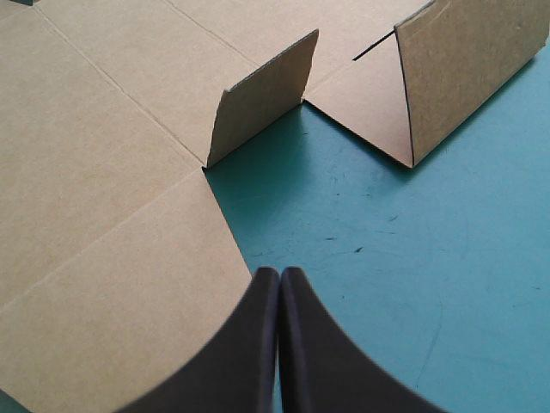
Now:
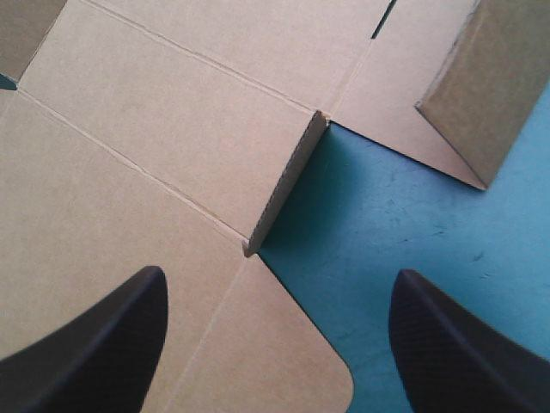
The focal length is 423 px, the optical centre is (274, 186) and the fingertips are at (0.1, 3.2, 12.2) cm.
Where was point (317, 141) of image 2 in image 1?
[287, 109]
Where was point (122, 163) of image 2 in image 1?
[104, 80]
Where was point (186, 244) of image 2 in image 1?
[137, 152]
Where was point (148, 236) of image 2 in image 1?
[101, 137]
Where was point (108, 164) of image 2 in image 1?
[90, 77]
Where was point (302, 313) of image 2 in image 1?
[226, 227]
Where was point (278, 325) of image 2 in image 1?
[198, 232]
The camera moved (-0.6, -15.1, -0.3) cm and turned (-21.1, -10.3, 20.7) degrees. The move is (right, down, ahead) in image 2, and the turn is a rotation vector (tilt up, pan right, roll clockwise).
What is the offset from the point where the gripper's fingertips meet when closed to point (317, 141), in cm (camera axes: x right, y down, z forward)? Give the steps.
In image 1: (287, 109)
Lens distortion: small
With the camera's turn undone = (287, 109) rotated by (21.1, 10.3, -20.7) degrees = (307, -87)
Shift in y = -87 - 141 = -228 px
Pixels from centre = -87 - 186 = -273 px
Depth = (focal length * move down - pixels from centre * move ahead) / shift = (423 * (-15.1) - (-273) * (-0.3)) / (-228) = (-6387.3 - 81.9) / (-228) = -6469.2 / (-228) = 28.4 cm
Right of the camera = (x - centre x) * depth / focal length = (317 - 274) * 28.4 / 423 = 2.9 cm
Down from the camera = (y - centre y) * depth / focal length = (141 - 186) * 28.4 / 423 = -3.0 cm
From the fingertips = (right, down, depth) - fingertips = (2.9, -3.0, 28.4) - (0.1, 3.2, 12.2) = (2.8, -6.2, 16.2) cm
Is that point where the fingertips would close? no
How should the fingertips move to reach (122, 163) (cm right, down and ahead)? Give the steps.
In image 1: (104, 80)
Lens distortion: small
With the camera's turn undone = (104, 80) rotated by (21.1, 10.3, -20.7) degrees = (112, -29)
Shift in y = -29 - 163 = -192 px
Pixels from centre = -29 - 186 = -215 px
Depth = (focal length * move down - pixels from centre * move ahead) / shift = (423 * (-15.1) - (-215) * (-0.3)) / (-192) = (-6387.3 - 64.5) / (-192) = -6451.8 / (-192) = 33.6 cm
Right of the camera ~ -11.9 cm
Down from the camera ~ -1.8 cm
From the fingertips = (right, down, depth) - fingertips = (-11.9, -1.8, 33.6) - (0.1, 3.2, 12.2) = (-12.0, -5.0, 21.4) cm
Is that point where the fingertips would close? no
